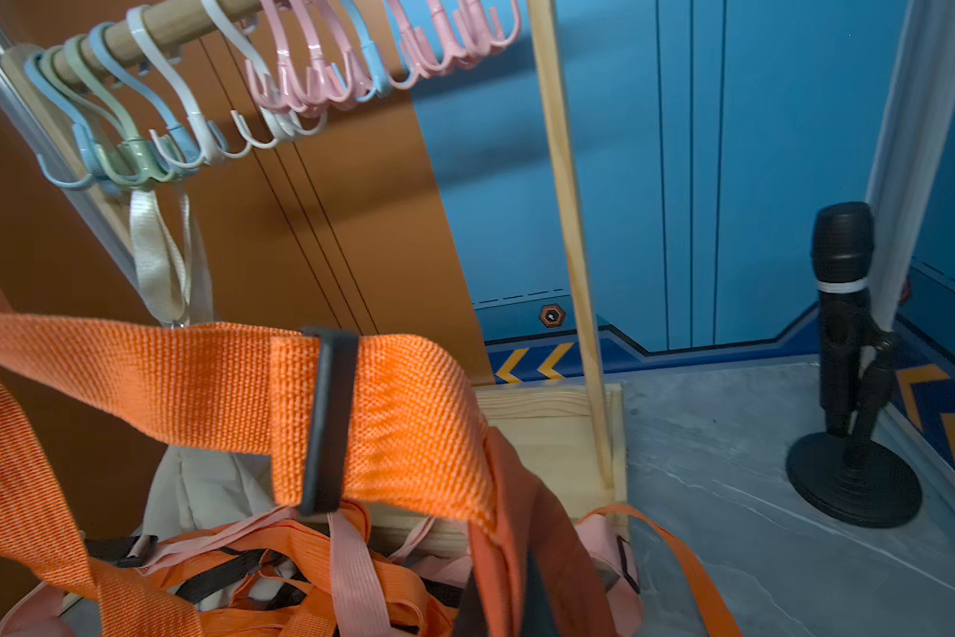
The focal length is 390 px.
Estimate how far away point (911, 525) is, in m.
0.391
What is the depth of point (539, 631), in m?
0.066
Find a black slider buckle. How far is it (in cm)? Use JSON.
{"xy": [332, 403], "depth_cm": 8.9}
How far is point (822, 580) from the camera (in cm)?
37.2
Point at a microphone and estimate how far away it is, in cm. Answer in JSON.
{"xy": [844, 221], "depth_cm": 33.8}
